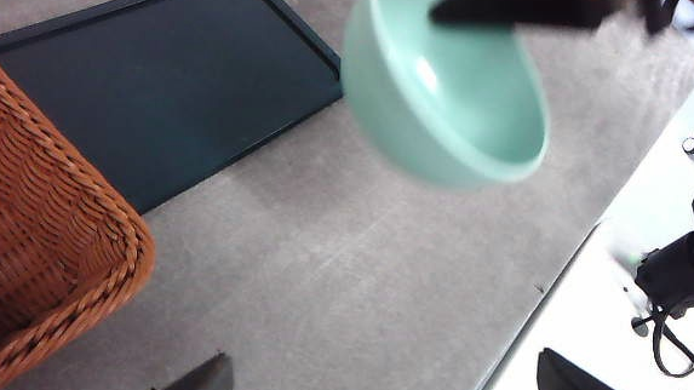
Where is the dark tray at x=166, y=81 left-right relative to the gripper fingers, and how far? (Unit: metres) It's 0.170 metres left.
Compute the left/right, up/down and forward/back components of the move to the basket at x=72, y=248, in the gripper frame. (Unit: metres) It's 0.184 metres left, 0.049 metres down and 0.192 metres forward in the gripper's frame.
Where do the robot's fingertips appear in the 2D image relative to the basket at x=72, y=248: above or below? The robot's fingertips appear below the basket at x=72, y=248 in the 2D image.
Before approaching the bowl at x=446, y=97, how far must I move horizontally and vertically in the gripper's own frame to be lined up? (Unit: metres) To line the gripper up with the bowl at x=446, y=97 in its own frame, it should move 0.039 metres right and 0.028 metres up.
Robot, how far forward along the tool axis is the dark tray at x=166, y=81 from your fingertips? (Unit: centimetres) Close to 33.1 centimetres.
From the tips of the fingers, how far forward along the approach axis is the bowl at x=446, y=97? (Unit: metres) The bowl at x=446, y=97 is 0.275 metres ahead.
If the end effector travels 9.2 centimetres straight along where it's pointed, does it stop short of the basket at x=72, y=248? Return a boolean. True
